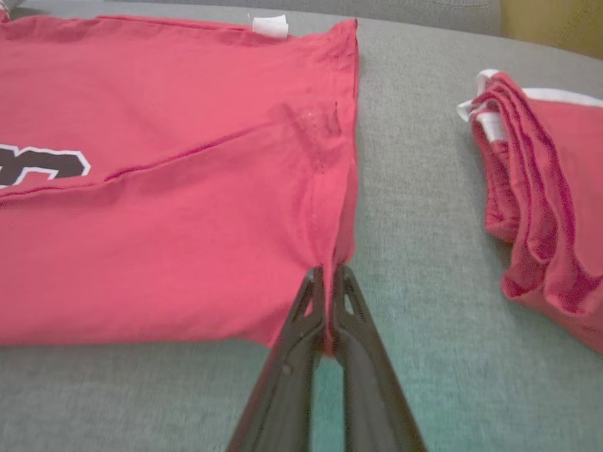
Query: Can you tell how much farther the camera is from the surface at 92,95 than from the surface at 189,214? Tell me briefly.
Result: Something like 1.9 inches.
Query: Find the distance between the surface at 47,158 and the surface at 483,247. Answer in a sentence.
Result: It comes to 9.3 inches.
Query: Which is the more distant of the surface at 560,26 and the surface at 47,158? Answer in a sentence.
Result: The surface at 560,26 is farther.
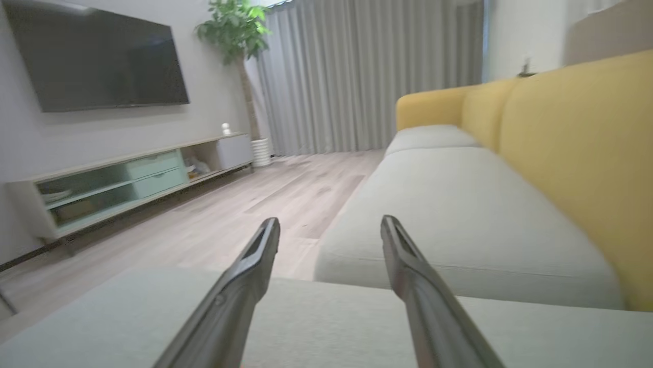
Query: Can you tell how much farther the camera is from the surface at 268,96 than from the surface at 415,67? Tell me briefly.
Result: Something like 30.3 inches.
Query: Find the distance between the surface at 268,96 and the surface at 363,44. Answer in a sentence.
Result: It comes to 62.3 inches.
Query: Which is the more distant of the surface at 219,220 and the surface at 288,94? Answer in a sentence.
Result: The surface at 288,94 is farther.
